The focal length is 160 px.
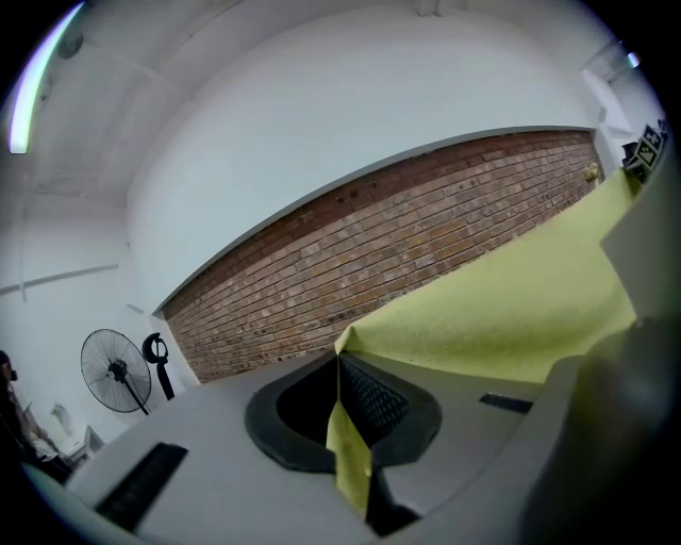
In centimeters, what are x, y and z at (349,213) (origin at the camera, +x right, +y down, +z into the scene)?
(6.3, -31.8, 81.1)

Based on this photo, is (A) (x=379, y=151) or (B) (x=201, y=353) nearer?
(A) (x=379, y=151)

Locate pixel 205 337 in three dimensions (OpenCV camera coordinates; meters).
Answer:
(-1.227, 0.601, 1.188)

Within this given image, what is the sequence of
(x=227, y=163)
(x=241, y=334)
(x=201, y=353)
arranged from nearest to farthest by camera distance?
(x=227, y=163) < (x=241, y=334) < (x=201, y=353)

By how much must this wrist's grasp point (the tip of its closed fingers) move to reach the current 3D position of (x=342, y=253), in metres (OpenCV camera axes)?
(0.017, -0.160, 0.744)

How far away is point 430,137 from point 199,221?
1377 millimetres

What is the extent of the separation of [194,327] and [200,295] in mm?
420

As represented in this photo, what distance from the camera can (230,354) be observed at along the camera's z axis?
1154 millimetres

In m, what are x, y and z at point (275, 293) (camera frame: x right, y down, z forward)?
(-0.392, 0.124, 0.965)

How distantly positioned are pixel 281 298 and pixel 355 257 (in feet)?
1.718

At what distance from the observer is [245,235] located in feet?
2.642

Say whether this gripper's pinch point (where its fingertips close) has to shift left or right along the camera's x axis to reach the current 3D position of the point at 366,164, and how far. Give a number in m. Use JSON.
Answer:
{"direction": "right", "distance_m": 0.121}

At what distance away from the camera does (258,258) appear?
0.947m

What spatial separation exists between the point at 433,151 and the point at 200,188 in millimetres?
1415

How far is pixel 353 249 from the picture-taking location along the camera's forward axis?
0.839m

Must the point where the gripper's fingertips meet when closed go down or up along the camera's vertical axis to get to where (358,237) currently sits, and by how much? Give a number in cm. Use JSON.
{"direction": "up", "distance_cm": 24.2}

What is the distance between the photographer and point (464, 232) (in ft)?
2.359

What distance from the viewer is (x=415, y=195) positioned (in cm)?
73.7

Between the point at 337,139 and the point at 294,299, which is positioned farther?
the point at 294,299

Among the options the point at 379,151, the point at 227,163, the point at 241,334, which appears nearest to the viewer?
the point at 379,151

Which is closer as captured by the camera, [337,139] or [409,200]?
[337,139]

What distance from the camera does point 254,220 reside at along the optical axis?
0.753 meters

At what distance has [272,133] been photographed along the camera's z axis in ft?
2.132

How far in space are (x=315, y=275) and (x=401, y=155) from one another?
29.78 inches

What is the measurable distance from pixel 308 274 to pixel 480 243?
0.997 m

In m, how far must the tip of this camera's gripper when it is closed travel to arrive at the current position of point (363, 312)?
0.805

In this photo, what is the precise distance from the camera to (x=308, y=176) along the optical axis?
672mm
